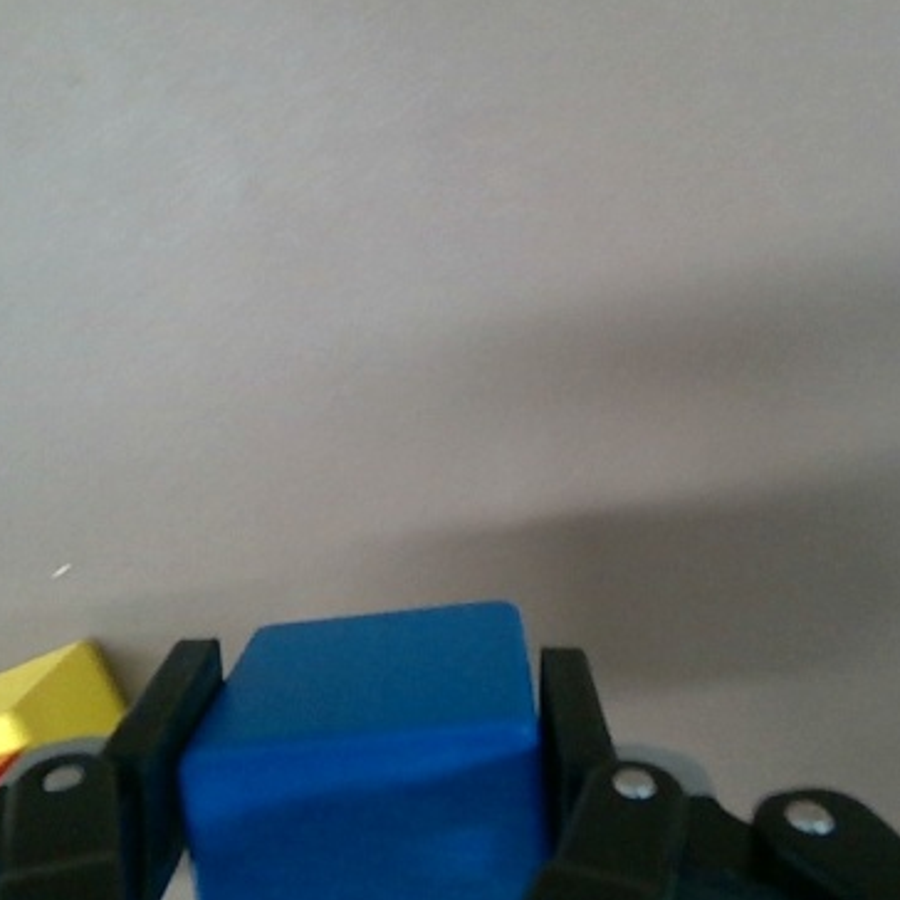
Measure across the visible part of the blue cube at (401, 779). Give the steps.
True size ~ 4.7 cm
Edge pixels: (183, 802), (537, 766)
Size in pixels = sqrt((537 - 183)**2 + (802 - 766)**2) = 356 px
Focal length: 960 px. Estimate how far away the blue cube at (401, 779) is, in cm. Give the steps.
Depth = focal length * true size / size in pixels = 960 * 4.7 / 356 = 12.7 cm
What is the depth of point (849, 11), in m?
0.26
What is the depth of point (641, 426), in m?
0.27
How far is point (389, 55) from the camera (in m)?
0.26
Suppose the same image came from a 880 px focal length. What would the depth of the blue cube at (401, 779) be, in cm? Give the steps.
Depth = focal length * true size / size in pixels = 880 * 4.7 / 356 = 11.6 cm
